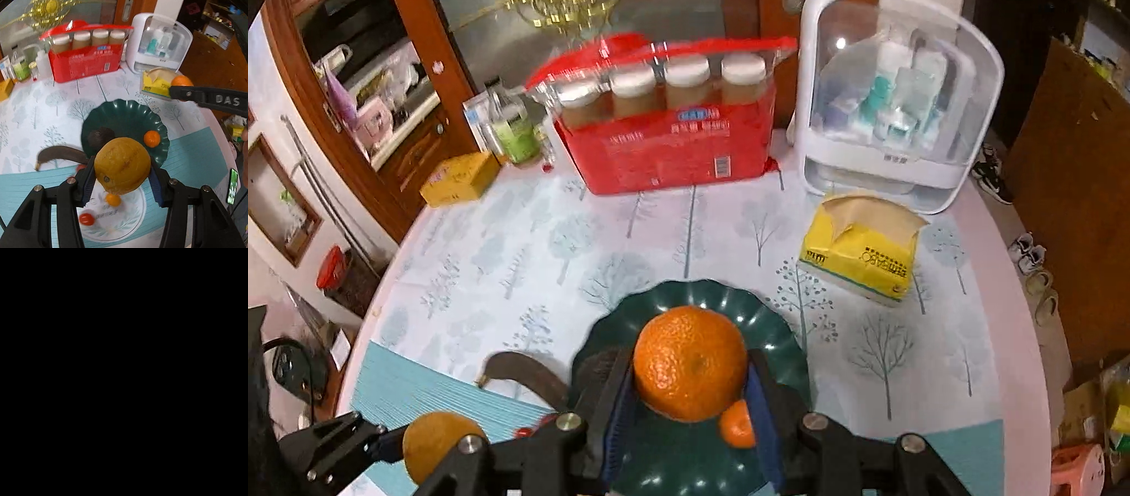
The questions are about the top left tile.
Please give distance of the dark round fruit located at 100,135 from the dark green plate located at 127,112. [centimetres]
Approximately 14.0 cm.
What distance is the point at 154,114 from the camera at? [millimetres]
Approximately 358 mm.
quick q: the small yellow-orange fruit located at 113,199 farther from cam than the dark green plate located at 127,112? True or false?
False.
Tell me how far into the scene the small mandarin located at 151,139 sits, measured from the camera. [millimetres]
Approximately 296 mm.
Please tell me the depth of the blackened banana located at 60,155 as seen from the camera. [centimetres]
Approximately 24.0 cm.
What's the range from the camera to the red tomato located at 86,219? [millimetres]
Approximately 177 mm.
